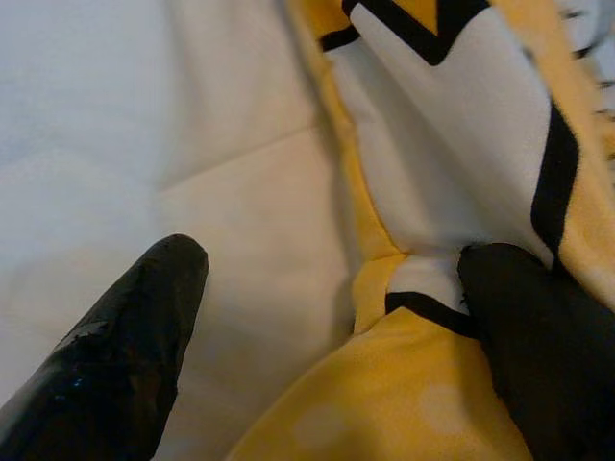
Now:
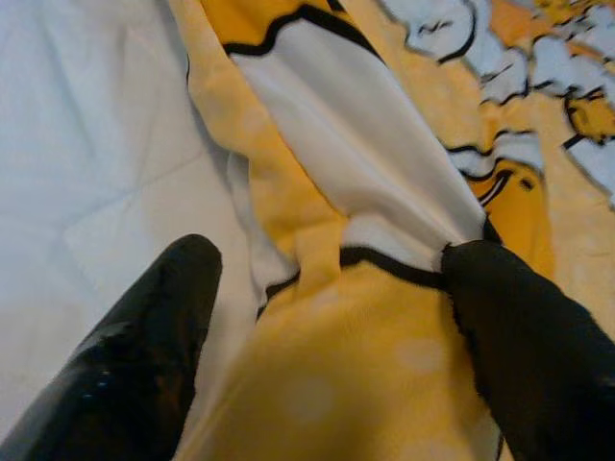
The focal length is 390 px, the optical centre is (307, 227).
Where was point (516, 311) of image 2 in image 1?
on the gripper
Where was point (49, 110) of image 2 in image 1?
[153, 43]
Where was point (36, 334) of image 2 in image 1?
hidden
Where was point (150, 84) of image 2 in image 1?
[262, 30]
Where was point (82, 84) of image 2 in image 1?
[189, 16]
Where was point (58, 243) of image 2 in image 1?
[152, 206]
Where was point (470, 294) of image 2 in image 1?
on the gripper
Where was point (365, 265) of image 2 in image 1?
moved
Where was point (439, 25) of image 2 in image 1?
[571, 14]
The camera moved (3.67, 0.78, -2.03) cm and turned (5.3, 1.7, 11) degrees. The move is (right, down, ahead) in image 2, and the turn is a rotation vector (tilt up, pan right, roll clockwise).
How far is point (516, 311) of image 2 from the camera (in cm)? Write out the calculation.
In image 1: it moves with the camera, so can't triangulate
Estimated depth ≈ 7.6 cm
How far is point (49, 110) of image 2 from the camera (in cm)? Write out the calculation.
In image 1: (153, 43)
Lens distortion: small
Corrected for the turn = (153, 43) rotated by (-5.3, -1.7, -11) degrees = (117, 116)
Shift in x = 117 - 49 = 68 px
Pixels from centre = 117 - 307 = -190 px
Depth = (focal length × move right - pixels from centre × move ahead) / shift = (390 × 3.67 - (-190) × (-2.03)) / 68 = (1431.3 - 385.7) / 68 = 1045.6 / 68 = 15.4 cm
